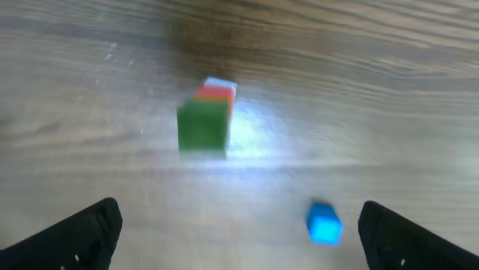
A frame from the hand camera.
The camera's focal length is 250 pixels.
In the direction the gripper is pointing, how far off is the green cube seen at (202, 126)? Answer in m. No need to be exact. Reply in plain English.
The forward offset of the green cube seen at (202, 126) from the gripper's fingertips along the gripper's axis is 0.04 m.
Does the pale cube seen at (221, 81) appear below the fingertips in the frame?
No.
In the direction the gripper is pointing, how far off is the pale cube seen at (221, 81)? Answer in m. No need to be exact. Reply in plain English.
The forward offset of the pale cube seen at (221, 81) from the gripper's fingertips along the gripper's axis is 0.14 m.
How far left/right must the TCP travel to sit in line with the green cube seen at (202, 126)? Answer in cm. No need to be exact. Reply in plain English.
The off-center distance of the green cube seen at (202, 126) from the gripper centerline is 2 cm left.
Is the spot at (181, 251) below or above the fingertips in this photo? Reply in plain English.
In the photo, the spot at (181, 251) is below the fingertips.
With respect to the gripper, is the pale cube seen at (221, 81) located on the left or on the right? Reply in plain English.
The side of the gripper that the pale cube seen at (221, 81) is on is the left.
